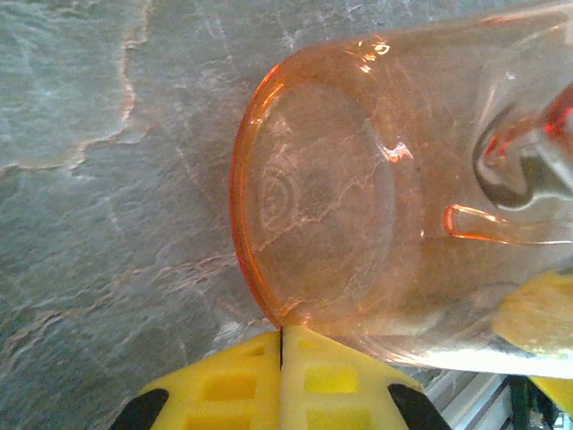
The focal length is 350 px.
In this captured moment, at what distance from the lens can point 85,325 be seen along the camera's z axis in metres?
0.079

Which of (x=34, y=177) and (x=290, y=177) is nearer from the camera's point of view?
(x=34, y=177)

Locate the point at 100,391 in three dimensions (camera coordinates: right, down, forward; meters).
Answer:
(-0.042, 0.041, 0.081)

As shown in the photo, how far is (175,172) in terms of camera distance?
9.4 centimetres

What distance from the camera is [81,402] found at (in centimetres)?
7.9

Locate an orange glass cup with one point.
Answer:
(322,206)

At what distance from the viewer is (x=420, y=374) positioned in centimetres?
17.6

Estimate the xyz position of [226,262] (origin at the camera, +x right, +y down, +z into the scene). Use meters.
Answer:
(-0.016, 0.014, 0.104)

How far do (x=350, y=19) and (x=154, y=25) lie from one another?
0.284 feet

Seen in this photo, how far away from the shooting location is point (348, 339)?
0.451ft

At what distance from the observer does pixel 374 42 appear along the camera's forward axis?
0.506 ft

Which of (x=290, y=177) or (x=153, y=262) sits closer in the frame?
(x=153, y=262)

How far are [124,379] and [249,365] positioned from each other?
36mm

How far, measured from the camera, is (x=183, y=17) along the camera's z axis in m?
0.096

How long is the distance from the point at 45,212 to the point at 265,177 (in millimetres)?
61

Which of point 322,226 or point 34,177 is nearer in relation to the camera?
point 34,177

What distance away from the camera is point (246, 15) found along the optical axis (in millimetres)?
110

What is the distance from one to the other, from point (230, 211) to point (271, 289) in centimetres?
3.0
